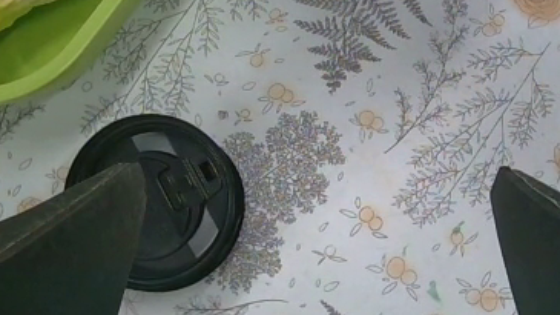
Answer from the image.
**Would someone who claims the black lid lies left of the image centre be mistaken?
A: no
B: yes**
A

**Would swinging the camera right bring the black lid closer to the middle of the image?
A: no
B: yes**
A

